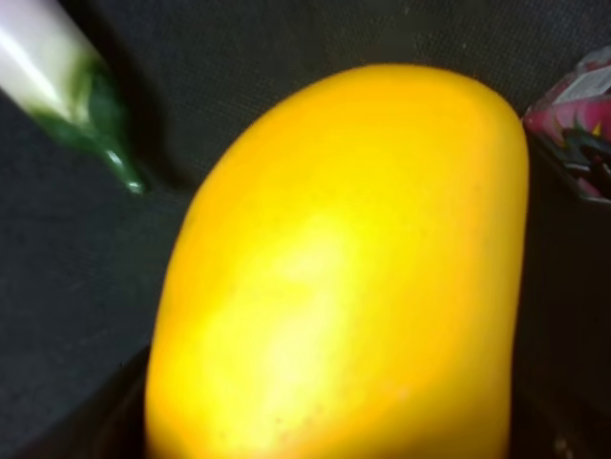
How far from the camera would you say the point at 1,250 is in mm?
173
